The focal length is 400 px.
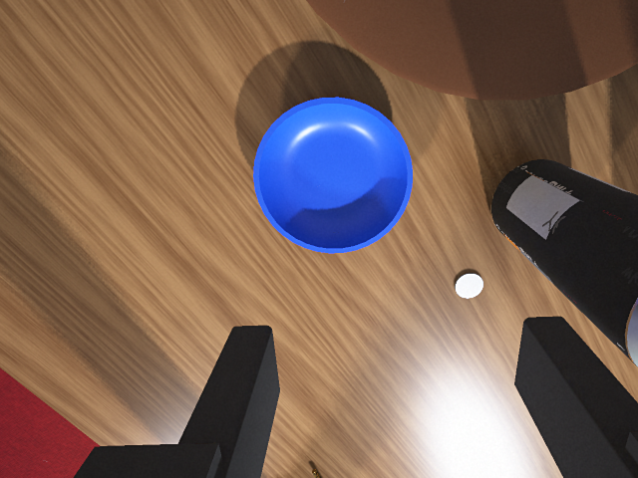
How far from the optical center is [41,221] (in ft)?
0.852

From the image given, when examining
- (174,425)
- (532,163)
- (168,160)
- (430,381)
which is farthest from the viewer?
(174,425)

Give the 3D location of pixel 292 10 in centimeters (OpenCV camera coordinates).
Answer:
(-1.3, -11.7, 20.8)

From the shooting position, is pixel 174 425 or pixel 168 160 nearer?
pixel 168 160

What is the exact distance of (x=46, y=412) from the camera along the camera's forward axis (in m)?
1.295

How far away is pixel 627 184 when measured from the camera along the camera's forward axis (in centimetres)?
23.3

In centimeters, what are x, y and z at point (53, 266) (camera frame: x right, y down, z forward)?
(-16.6, 1.7, 27.1)

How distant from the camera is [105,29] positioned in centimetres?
21.7

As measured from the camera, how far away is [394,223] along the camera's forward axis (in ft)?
0.757

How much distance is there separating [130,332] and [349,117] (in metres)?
0.207

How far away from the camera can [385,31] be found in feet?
0.633

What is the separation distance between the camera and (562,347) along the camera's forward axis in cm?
8.9

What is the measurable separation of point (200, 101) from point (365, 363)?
0.669 ft

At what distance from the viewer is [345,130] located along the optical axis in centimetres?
22.6

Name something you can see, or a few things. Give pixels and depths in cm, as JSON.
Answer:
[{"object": "bowl", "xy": [333, 175], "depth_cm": 23.6}, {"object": "coin", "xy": [469, 285], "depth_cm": 26.2}]

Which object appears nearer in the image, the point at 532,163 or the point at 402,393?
the point at 532,163

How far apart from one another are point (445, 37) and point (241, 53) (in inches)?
4.14
